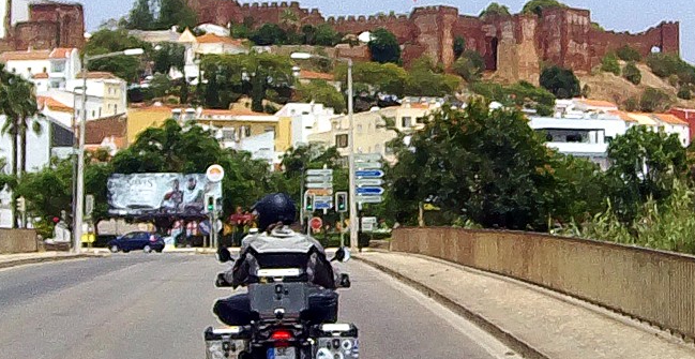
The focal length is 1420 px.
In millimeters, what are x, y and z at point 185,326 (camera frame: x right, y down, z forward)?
(-2103, 1908, 18433)

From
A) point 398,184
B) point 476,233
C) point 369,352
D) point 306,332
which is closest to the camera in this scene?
point 306,332

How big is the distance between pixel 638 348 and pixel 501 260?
13.3 meters

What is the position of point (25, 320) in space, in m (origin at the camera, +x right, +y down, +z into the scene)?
(-4.33, 1.90, 19.07)

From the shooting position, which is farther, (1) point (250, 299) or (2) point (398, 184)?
(2) point (398, 184)

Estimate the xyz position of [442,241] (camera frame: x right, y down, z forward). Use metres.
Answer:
(2.55, 1.66, 37.83)

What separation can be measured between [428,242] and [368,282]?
11408mm

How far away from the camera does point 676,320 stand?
596 inches

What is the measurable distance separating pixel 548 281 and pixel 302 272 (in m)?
14.2

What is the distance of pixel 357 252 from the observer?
52.2 meters

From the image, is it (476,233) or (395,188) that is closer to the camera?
(476,233)

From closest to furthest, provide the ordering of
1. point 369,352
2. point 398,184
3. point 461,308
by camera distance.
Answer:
point 369,352 < point 461,308 < point 398,184

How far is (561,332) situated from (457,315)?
4440 millimetres

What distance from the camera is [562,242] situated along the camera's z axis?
2168 centimetres

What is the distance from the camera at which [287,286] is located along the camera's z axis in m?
9.01

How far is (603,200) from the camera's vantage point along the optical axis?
200 feet

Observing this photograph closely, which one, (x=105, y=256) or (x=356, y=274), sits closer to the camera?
(x=356, y=274)

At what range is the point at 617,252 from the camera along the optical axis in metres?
17.9

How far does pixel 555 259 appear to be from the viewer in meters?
22.4

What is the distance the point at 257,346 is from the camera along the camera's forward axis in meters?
8.82

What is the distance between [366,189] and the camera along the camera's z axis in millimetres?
54028

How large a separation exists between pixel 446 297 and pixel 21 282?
407 inches

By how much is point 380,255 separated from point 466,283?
730 inches
